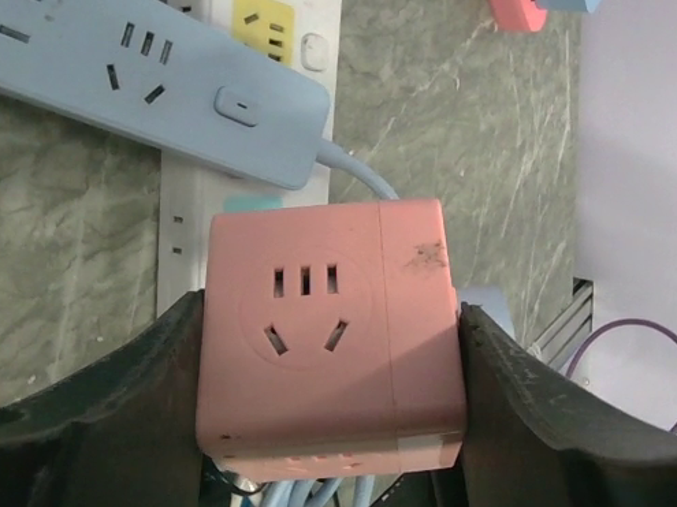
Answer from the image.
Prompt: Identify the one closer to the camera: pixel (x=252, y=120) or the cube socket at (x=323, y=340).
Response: The cube socket at (x=323, y=340).

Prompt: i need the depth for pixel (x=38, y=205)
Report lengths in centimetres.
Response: 22.1 cm.

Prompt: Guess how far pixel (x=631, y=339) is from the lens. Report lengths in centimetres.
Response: 73.1 cm.

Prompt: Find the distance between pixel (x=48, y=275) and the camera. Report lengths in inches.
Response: 9.0 in.

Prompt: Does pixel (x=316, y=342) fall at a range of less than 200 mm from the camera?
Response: Yes.

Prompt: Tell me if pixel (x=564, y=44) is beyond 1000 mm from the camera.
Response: No.

